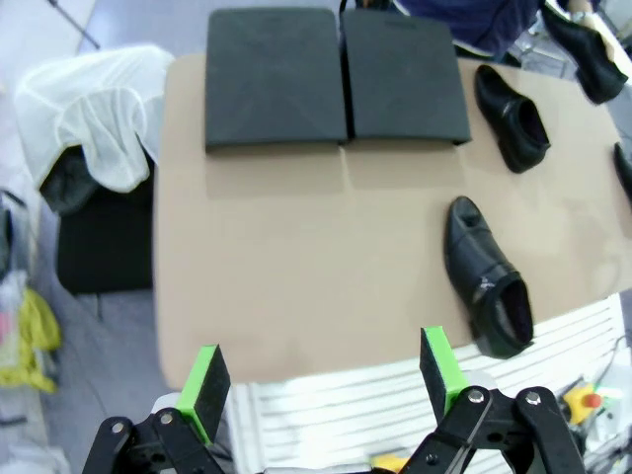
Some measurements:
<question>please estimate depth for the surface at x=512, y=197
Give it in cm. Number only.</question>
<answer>62.3</answer>
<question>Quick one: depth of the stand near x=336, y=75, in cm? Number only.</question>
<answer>52.6</answer>
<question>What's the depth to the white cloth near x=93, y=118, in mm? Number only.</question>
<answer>822</answer>
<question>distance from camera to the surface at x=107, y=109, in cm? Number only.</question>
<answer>81.3</answer>
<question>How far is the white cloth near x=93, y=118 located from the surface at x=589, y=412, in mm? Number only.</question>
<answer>1478</answer>
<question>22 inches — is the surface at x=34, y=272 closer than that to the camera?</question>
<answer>No.</answer>
